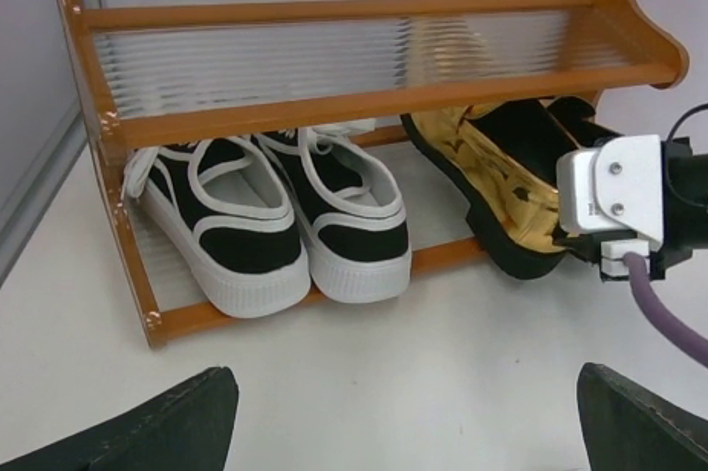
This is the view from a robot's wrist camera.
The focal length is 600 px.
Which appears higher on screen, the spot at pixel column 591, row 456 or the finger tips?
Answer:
the finger tips
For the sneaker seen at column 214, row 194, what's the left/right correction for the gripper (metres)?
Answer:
left 0.133
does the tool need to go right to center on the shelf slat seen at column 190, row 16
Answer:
no
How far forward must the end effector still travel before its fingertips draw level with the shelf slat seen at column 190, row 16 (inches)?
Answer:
14.3
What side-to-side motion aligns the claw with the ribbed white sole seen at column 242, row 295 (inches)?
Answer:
left 4.5
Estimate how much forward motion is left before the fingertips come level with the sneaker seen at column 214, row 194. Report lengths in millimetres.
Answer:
243
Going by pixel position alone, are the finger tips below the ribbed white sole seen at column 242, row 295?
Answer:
yes
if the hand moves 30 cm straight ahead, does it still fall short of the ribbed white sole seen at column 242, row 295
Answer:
no
